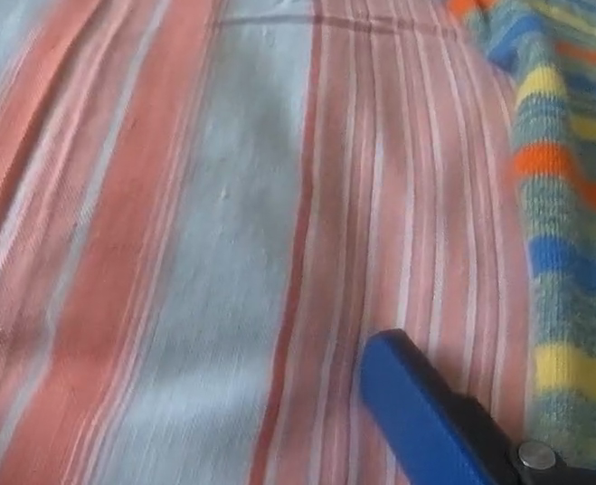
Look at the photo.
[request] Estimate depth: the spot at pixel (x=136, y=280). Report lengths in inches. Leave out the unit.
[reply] 4.4
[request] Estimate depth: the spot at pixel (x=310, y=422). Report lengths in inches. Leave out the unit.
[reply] 4.2
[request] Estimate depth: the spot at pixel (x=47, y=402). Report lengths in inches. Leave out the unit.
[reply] 3.7
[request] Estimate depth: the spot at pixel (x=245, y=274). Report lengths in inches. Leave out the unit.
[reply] 4.7
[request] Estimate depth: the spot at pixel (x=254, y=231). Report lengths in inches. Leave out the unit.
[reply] 5.0
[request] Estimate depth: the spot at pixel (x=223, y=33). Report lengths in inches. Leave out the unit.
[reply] 6.4
